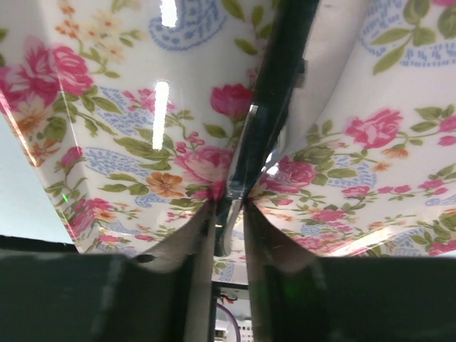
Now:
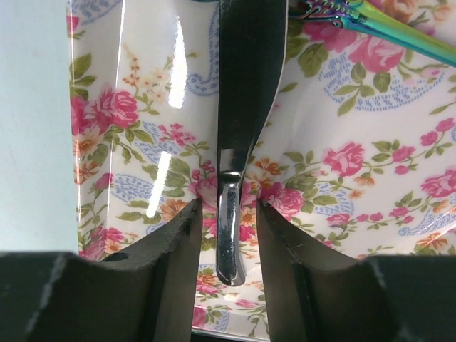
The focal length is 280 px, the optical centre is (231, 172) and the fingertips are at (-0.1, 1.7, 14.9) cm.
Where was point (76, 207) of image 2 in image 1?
[44, 188]
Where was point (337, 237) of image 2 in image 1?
[352, 207]
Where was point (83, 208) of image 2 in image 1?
[53, 188]
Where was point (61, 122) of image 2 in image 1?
out of view
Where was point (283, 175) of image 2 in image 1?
[291, 148]
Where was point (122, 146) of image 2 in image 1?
[83, 117]
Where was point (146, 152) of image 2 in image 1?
[115, 124]
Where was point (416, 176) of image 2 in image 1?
out of view
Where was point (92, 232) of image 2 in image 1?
[74, 206]
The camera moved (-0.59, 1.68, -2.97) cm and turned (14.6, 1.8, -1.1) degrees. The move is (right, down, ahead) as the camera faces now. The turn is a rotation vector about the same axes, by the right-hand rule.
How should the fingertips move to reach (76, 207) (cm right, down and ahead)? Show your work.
Same point in image 1: (44, 188)
Lens distortion: small
Without the rotation = (44, 188) rotated by (-14.6, -1.8, 1.1) degrees = (21, 259)
Parallax in x = 21 - 76 = -55 px
Pixels from centre = 21 - 231 = -210 px
Depth = (focal length * move right - pixels from centre * move ahead) / parallax = (280 * (-0.59) - (-210) * (-2.97)) / (-55) = (-165.2 - 623.7) / (-55) = -788.9 / (-55) = 14.3 cm
Right of the camera = (x - centre x) * depth / focal length = (76 - 231) * 14.3 / 280 = -7.9 cm
Down from the camera = (y - centre y) * depth / focal length = (207 - 172) * 14.3 / 280 = 1.8 cm
Offset = (right, down, depth) - fingertips = (-7.9, 1.8, 14.3) - (-0.1, 1.7, 14.9) = (-7.8, 0.1, -0.6) cm
Between the fingers? no
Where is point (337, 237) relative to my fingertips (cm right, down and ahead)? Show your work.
Same point in image 1: (352, 207)
Lens distortion: small
Without the rotation = (352, 207) rotated by (-14.6, -1.8, 1.1) degrees = (348, 285)
Parallax in y = 285 - 237 = 48 px
Pixels from centre = 285 - 172 = 113 px
Depth = (focal length * move down - pixels from centre * move ahead) / parallax = (280 * 1.68 - 113 * (-2.97)) / 48 = (470.4 - (-335.61)) / 48 = 806.01 / 48 = 16.8 cm
Right of the camera = (x - centre x) * depth / focal length = (337 - 231) * 16.8 / 280 = 6.4 cm
Down from the camera = (y - centre y) * depth / focal length = (237 - 172) * 16.8 / 280 = 3.9 cm
Offset = (right, down, depth) - fingertips = (6.4, 3.9, 16.8) - (-0.1, 1.7, 14.9) = (6.5, 2.2, 1.9) cm
Between the fingers? no
